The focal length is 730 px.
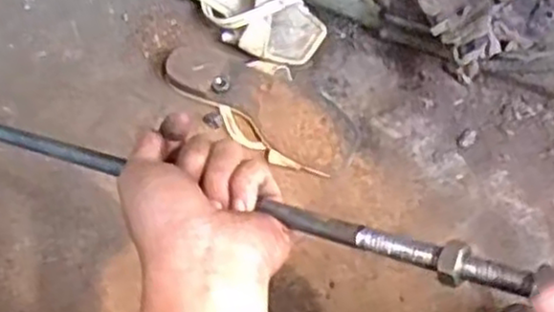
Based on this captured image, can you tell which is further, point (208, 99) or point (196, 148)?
point (208, 99)

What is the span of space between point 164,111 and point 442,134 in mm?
322

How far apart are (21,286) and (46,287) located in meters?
0.026

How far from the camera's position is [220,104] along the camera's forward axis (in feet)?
2.790

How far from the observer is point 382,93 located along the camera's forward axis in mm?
867

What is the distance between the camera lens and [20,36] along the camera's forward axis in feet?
2.987

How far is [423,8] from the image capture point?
81.4 centimetres

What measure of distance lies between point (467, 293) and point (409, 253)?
0.424m

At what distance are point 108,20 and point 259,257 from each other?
0.658 metres

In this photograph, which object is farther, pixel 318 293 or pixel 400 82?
pixel 400 82

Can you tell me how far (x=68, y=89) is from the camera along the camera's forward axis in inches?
34.01

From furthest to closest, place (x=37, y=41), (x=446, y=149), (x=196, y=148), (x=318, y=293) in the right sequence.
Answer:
(x=37, y=41) → (x=446, y=149) → (x=318, y=293) → (x=196, y=148)

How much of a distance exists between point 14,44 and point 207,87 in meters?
0.253

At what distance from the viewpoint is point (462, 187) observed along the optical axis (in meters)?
0.800

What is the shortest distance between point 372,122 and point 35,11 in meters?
0.451

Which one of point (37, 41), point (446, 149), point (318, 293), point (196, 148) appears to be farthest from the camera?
point (37, 41)

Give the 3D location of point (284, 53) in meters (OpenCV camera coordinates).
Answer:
(0.009, -0.122, 0.870)

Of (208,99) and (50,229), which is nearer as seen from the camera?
(50,229)

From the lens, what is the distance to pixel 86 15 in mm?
925

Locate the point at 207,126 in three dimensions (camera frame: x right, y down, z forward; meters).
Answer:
(-0.080, -0.033, 0.836)

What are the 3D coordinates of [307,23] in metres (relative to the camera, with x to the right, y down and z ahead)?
(0.037, -0.162, 0.893)

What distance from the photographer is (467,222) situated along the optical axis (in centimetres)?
77.0

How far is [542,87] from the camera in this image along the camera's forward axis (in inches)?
33.43
